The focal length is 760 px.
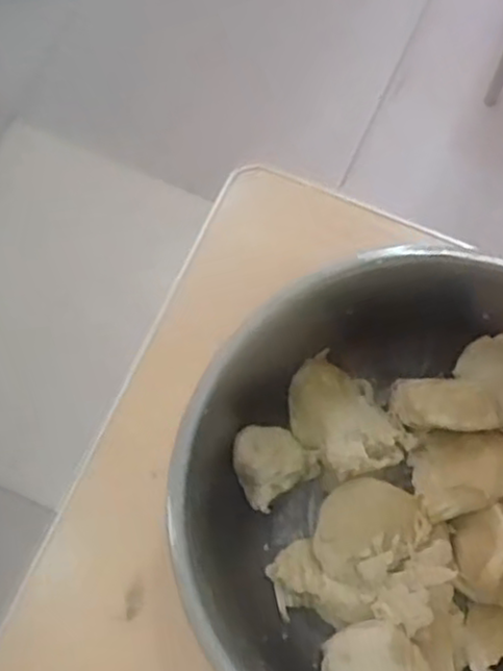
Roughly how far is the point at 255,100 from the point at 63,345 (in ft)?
1.929

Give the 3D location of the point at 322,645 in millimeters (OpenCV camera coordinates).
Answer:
(42, 185, 439)

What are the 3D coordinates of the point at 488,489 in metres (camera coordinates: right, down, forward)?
(0.140, 0.091, 0.438)

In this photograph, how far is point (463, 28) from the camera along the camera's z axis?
1.494m

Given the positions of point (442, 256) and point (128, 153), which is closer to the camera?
point (442, 256)

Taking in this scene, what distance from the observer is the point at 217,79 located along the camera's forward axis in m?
1.462

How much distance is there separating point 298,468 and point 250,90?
1.132 meters

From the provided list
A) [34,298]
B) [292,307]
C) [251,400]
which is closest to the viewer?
[292,307]

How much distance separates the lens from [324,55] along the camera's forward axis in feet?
4.805

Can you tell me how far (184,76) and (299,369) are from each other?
110.0cm

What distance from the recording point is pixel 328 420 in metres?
0.459

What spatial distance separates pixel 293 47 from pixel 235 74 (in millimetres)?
115

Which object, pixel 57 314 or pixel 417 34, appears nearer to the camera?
pixel 57 314

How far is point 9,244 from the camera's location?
4.126 feet

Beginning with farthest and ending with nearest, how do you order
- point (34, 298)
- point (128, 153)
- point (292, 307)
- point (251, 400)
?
1. point (128, 153)
2. point (34, 298)
3. point (251, 400)
4. point (292, 307)

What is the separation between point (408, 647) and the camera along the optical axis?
16.14 inches

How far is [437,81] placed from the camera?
1.458m

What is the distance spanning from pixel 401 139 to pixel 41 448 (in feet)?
2.775

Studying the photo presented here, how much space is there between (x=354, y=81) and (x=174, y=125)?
350 millimetres

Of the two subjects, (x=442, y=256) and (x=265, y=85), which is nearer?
(x=442, y=256)

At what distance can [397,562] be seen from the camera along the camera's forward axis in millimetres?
434

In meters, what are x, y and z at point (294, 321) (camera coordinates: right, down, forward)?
(0.025, -0.007, 0.440)

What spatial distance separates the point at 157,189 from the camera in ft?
4.510
